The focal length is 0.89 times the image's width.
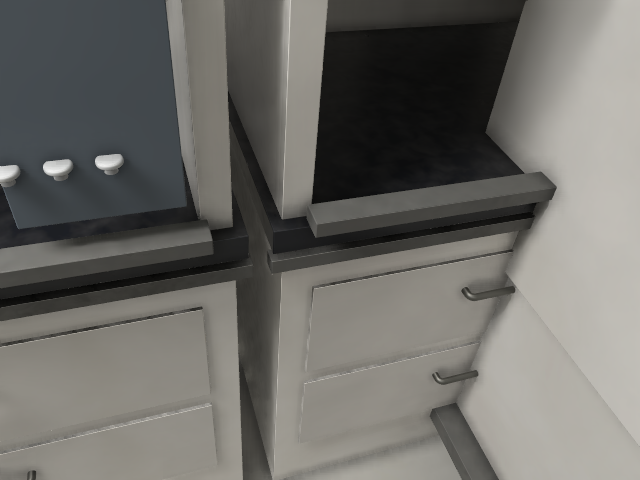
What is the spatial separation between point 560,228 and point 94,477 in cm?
107.5

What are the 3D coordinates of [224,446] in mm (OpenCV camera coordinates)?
(-221, 478, 1325)

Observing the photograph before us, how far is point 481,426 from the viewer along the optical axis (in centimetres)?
142.4

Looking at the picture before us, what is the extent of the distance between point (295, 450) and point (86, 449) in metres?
0.52

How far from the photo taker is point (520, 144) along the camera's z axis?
108.5 cm

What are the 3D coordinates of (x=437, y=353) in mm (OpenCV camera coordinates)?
(274, 264, 1333)

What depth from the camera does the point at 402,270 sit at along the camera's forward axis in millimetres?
1094

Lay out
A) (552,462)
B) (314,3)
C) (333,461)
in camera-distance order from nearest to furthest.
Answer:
(314,3), (552,462), (333,461)

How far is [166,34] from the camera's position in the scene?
0.65 metres

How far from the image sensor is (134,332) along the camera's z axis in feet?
3.19

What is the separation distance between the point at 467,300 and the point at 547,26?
0.56 metres

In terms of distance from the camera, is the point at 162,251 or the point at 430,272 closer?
the point at 162,251

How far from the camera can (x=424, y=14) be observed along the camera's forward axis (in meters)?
1.57

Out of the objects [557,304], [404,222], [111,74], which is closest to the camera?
[111,74]

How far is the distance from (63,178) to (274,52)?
33.1cm

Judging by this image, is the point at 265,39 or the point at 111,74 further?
the point at 265,39

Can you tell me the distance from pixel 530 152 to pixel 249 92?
1.730 ft

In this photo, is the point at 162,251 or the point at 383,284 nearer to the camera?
the point at 162,251

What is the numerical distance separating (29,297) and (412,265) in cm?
65.8

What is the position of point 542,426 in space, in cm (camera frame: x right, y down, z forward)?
(45.9, 38.5, 118.2)

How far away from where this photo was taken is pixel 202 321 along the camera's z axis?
3.304 feet

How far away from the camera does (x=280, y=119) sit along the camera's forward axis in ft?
2.74

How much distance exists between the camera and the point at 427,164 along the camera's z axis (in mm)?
1084
